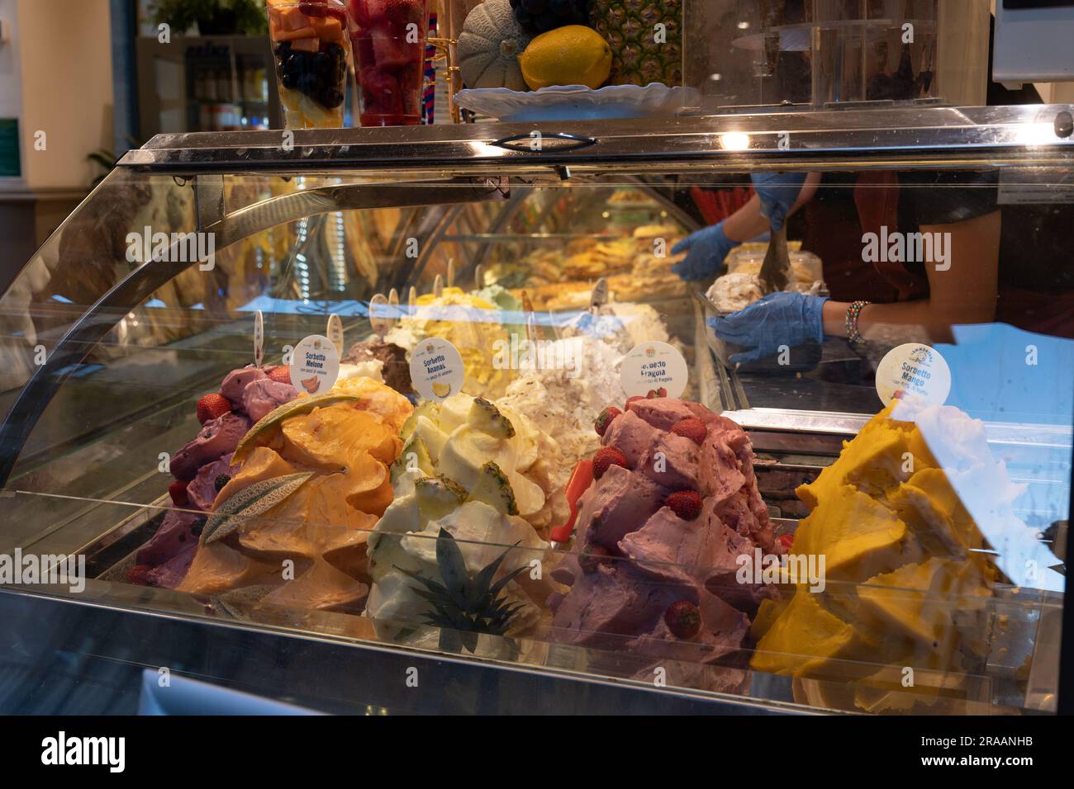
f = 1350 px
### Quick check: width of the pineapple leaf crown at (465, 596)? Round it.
Somewhere near 0.1 m.

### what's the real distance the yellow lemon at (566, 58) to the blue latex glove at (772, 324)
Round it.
0.5 m

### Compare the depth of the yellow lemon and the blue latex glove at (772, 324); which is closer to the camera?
Should be the yellow lemon.

